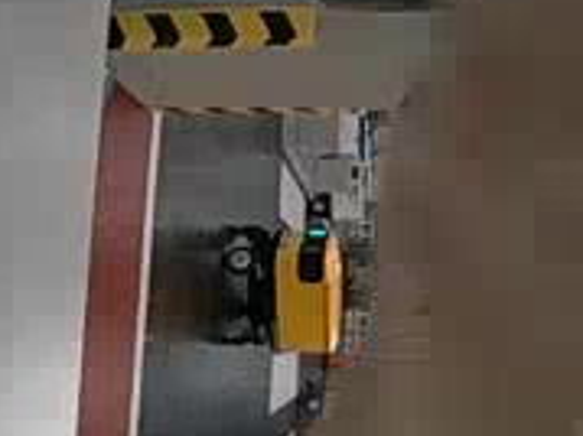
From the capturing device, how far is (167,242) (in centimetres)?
340.0

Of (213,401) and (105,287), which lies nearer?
(105,287)

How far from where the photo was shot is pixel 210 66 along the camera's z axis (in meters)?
2.515

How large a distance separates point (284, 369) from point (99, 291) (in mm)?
4782

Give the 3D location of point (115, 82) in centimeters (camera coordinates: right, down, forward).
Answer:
(-68.1, -52.0, 269.8)

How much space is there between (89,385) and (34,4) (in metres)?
2.266

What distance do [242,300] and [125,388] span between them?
196.8 cm

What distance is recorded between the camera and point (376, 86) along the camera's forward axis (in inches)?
104.58

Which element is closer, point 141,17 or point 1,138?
point 1,138

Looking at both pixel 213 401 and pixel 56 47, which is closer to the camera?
pixel 56 47

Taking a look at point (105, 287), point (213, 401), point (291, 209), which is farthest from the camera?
point (291, 209)

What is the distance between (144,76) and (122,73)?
3.48 inches

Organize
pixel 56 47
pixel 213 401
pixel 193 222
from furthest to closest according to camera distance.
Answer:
pixel 213 401, pixel 193 222, pixel 56 47

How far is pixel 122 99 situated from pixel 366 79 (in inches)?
37.97

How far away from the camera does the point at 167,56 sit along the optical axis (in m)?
2.426

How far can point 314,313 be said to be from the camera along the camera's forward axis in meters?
4.438

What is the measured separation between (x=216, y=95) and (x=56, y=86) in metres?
2.319

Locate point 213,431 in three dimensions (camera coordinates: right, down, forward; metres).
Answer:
(-0.496, 1.338, 4.377)

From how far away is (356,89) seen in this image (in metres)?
2.711

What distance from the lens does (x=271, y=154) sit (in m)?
6.103

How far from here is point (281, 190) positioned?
6.671 m

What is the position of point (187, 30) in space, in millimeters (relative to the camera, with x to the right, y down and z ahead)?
(-343, -609, 2298)

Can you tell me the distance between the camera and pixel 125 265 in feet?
9.382
